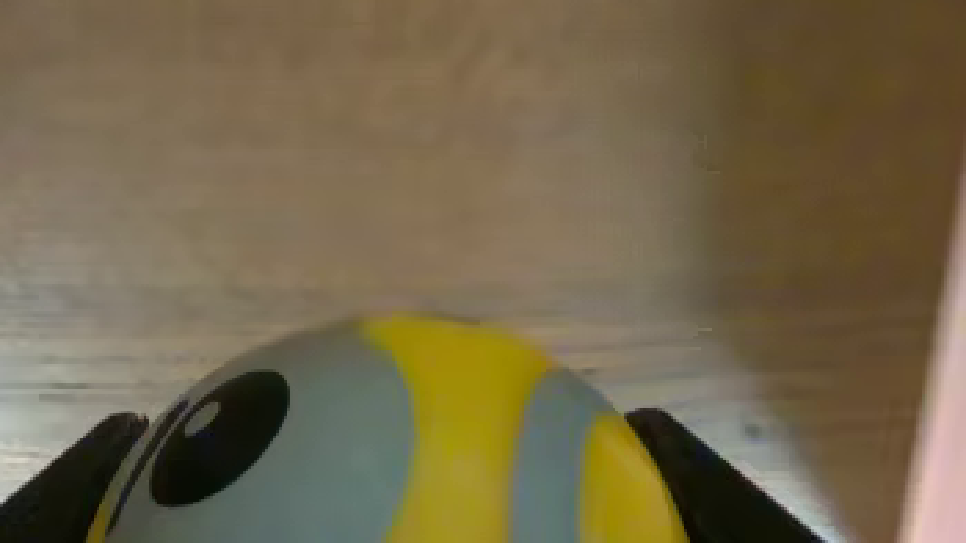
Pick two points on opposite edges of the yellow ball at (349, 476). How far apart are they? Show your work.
Physical span ≈ 4.8 cm
Edge pixels: (117, 476), (658, 476)
Span in pixels = 658 - 117 = 541 px
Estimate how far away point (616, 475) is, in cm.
7.7
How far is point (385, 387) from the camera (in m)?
0.081
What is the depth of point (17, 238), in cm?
21.9
